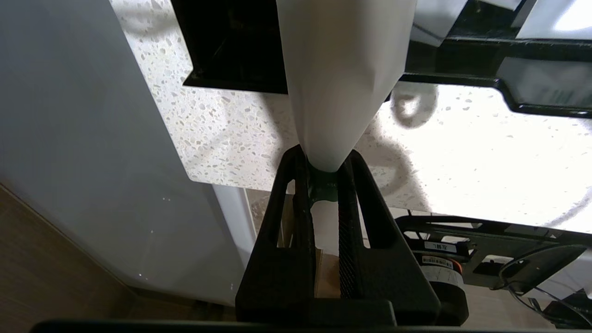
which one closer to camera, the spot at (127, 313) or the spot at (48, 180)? spot at (48, 180)
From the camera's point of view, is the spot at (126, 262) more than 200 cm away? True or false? False
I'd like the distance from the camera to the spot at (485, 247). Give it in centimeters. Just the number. 39.3
